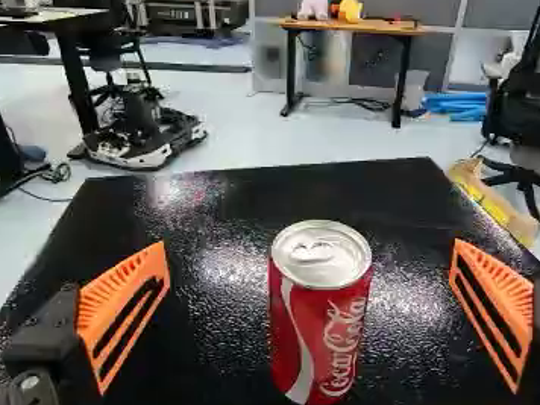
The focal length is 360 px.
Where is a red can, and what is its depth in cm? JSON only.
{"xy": [319, 264], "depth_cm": 18.7}
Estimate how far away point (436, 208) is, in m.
0.41
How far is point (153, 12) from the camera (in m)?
5.04
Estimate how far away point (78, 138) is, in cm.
239.0
